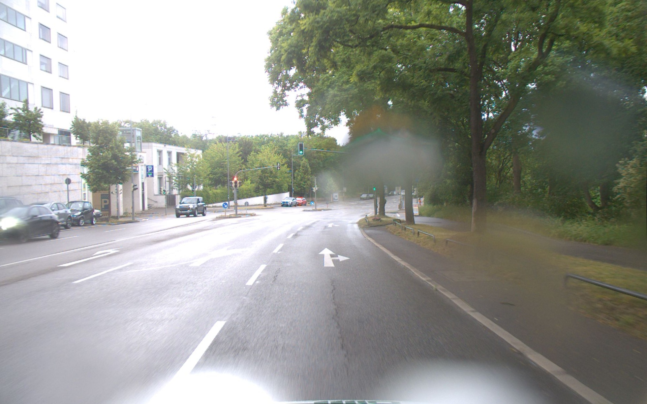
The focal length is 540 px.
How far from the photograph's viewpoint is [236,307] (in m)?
7.88

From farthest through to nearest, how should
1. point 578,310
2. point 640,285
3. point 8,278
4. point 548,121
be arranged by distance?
point 548,121, point 8,278, point 640,285, point 578,310

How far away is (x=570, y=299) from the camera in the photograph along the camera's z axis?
7804 millimetres

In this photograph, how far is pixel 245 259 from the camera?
14.3 metres

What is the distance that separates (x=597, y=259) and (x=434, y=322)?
776cm

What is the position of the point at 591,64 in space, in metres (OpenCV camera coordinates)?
(7.75, -3.77, 16.03)

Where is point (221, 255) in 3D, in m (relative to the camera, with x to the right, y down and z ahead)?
(-3.06, 1.53, 15.45)

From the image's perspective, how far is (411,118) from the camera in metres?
25.8

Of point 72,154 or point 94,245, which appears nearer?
point 94,245

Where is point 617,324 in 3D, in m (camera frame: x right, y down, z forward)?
(3.44, 1.43, 6.49)

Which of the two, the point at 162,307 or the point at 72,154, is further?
the point at 72,154

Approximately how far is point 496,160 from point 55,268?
113ft

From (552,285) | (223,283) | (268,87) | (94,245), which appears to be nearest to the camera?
(552,285)

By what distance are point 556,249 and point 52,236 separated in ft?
65.5

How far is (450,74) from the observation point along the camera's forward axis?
17.4m

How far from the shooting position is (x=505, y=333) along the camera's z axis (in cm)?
631

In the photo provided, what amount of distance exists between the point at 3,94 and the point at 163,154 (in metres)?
32.3

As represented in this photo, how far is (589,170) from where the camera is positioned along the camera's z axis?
949 inches

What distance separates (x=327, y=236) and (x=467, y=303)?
1593 centimetres

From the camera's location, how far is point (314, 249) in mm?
17549

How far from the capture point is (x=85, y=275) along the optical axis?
11.3 metres

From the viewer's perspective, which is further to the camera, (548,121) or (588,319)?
(548,121)

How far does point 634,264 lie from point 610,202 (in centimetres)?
1451
